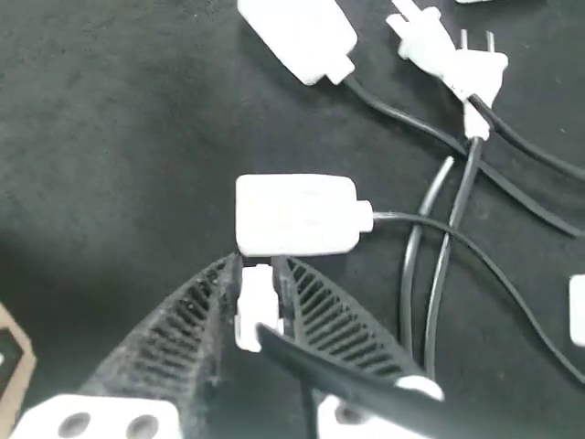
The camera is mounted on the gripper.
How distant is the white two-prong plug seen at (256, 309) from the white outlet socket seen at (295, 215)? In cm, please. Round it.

~6 centimeters

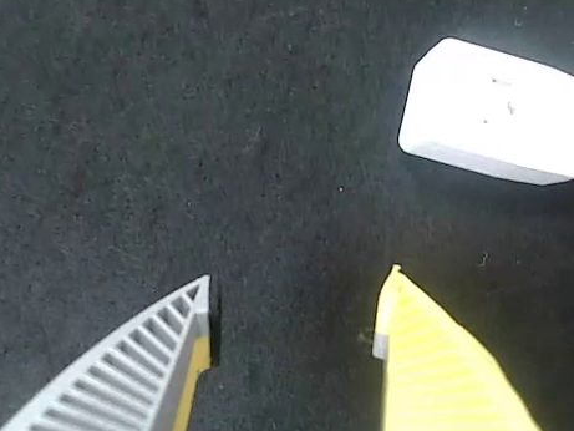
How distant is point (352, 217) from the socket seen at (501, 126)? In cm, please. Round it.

~5 centimeters

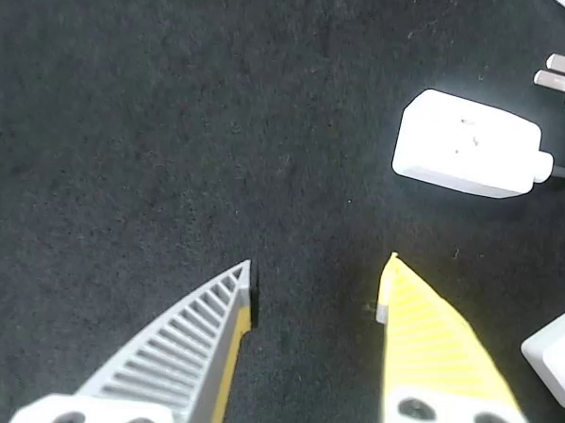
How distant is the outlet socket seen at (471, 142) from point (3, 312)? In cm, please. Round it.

~19 centimeters

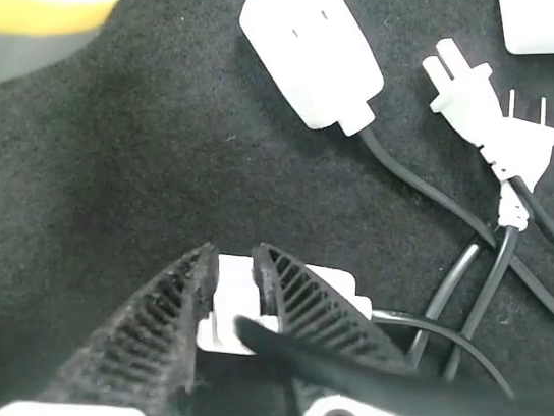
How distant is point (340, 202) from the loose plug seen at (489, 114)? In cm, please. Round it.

~6 centimeters

